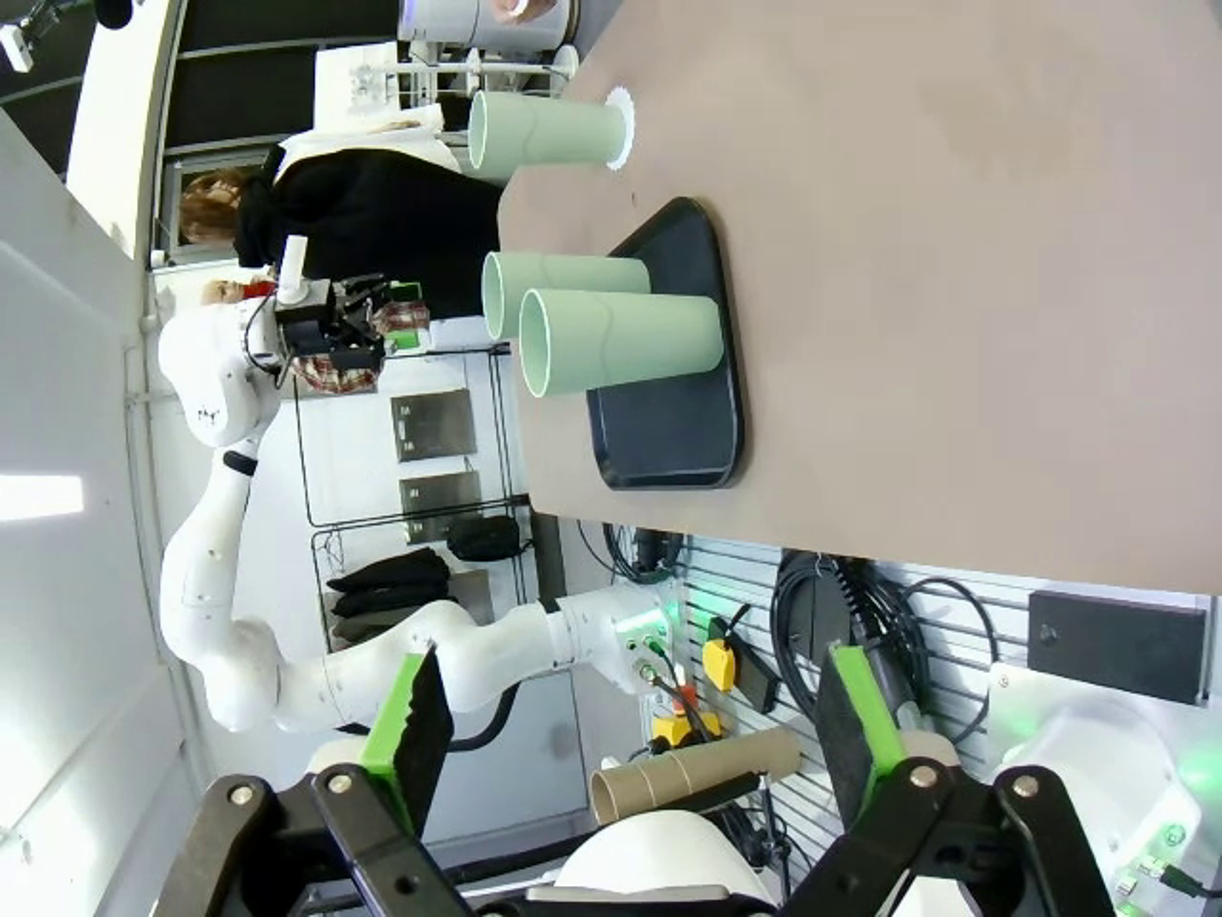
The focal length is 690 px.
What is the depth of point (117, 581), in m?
2.99
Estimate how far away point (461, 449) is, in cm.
449.3
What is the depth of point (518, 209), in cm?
109.6
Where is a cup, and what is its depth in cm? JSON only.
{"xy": [587, 339], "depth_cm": 51.3}
